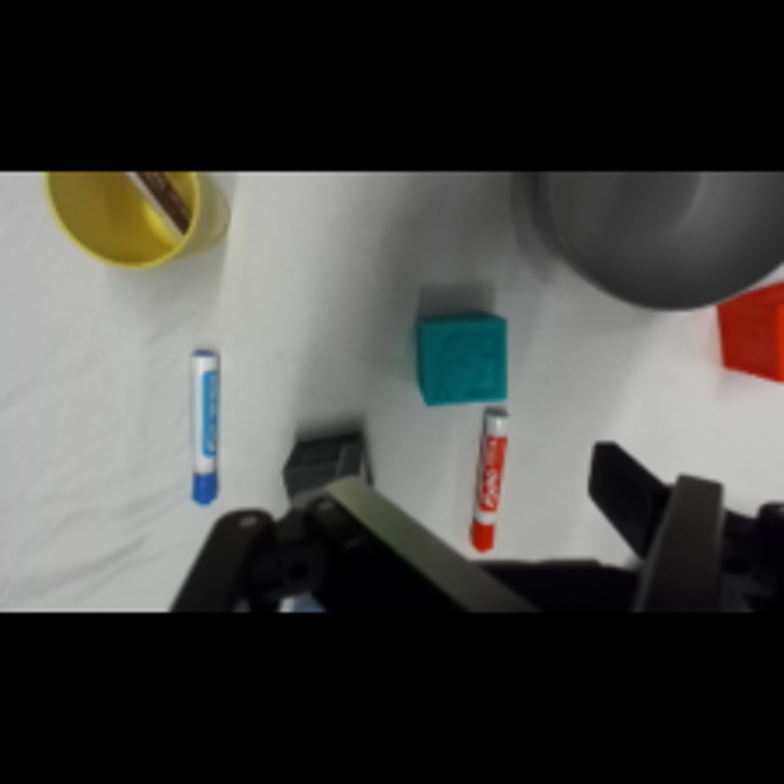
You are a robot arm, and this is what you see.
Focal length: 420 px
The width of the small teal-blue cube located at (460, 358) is 59 millimeters.
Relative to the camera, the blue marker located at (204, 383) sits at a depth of 318 millimeters.
